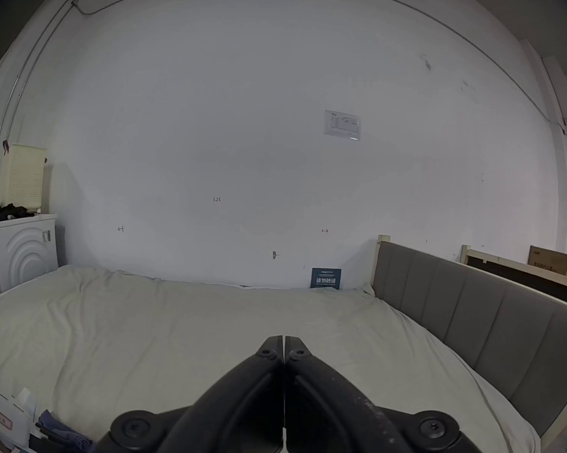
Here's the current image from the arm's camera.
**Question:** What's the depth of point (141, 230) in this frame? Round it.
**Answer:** around 1.10 metres

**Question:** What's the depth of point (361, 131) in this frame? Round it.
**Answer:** around 1.16 metres

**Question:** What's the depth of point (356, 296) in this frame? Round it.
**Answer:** around 1.01 metres

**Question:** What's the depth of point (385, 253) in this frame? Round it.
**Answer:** around 1.03 metres

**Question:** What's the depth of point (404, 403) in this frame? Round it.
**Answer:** around 0.32 metres

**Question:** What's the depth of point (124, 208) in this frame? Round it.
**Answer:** around 1.08 metres

